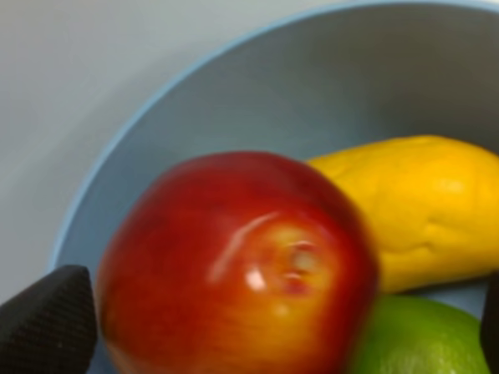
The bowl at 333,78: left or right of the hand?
To grasp the bowl at 333,78, the jaws have to slide right.
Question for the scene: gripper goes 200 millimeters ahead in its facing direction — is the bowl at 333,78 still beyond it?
Nope.
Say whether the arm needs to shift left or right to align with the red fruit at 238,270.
To reach the red fruit at 238,270, the hand has to go left.
